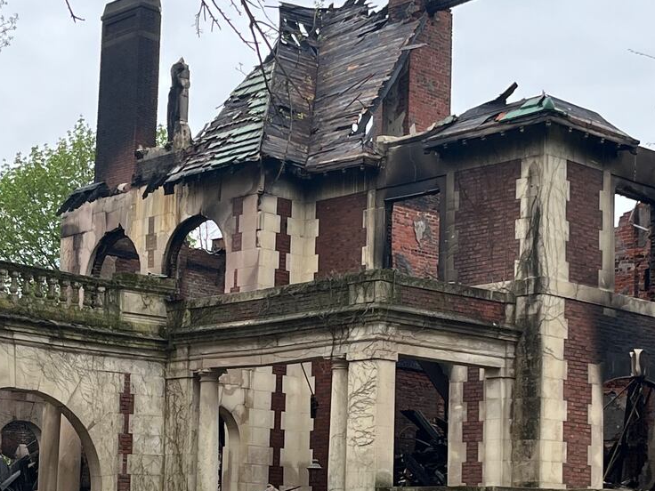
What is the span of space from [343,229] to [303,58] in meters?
5.58

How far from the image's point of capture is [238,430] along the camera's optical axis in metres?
29.3

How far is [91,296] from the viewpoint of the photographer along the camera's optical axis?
27063mm

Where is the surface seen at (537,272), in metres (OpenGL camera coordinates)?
(3.64, -0.47, -26.85)

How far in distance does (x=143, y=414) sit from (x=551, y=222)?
26.0 feet

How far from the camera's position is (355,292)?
24.8m

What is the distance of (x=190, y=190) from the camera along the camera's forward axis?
103 feet

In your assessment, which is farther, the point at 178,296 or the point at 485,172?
the point at 178,296

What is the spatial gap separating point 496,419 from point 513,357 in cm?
112

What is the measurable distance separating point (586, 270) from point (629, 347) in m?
1.83

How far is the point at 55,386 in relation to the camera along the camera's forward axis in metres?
25.9

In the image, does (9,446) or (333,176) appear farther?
(9,446)

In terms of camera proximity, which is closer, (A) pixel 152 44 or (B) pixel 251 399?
(B) pixel 251 399

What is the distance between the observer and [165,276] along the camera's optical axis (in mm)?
30561

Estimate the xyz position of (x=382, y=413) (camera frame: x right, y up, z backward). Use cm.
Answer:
(86, -264, -2423)

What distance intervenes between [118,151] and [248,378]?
853 cm

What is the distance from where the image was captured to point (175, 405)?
1074 inches

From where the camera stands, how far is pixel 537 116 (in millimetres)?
26954

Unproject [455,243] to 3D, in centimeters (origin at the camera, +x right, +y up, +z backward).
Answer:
(233, 4, -2822)

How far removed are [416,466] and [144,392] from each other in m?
6.97

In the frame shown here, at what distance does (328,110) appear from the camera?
31.8 metres
